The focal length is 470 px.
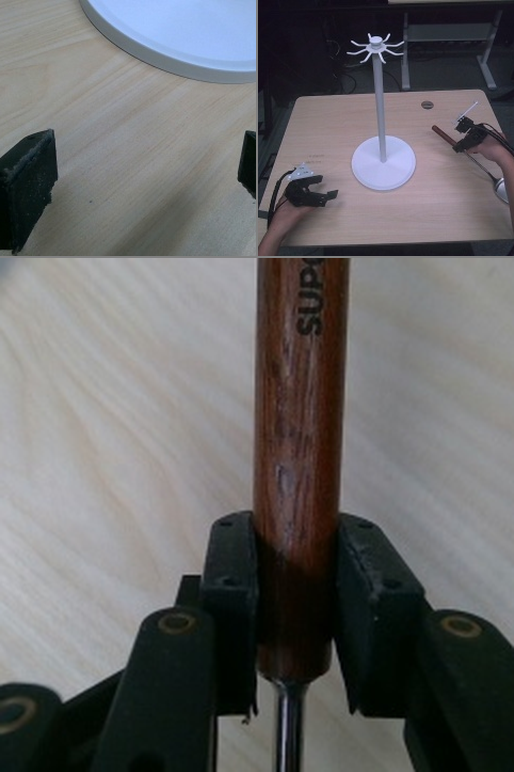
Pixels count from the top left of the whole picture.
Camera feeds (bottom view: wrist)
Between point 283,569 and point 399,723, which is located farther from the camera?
point 399,723

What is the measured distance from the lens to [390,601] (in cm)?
7.1

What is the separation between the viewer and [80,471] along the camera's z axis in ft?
0.488

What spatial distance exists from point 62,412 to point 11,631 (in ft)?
0.236

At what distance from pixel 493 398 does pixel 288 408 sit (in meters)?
0.099

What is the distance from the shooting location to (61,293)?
0.153 metres

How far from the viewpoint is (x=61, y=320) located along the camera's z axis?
153mm

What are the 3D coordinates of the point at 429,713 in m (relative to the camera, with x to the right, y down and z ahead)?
(0.025, 0.029, 0.068)

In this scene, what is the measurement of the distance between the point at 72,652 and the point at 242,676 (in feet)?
0.294

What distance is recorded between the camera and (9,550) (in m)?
0.147

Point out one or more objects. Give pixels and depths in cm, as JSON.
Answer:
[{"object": "metal shaft", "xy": [285, 730], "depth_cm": 9.2}]

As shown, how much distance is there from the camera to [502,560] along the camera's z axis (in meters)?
0.148

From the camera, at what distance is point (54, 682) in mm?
143

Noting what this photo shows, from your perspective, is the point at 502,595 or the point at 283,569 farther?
the point at 502,595

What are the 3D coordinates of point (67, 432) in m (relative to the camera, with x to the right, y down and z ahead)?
(-0.062, -0.027, 0.150)

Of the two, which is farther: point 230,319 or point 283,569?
point 230,319

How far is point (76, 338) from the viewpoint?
15.2 cm

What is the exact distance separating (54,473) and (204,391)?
0.055m
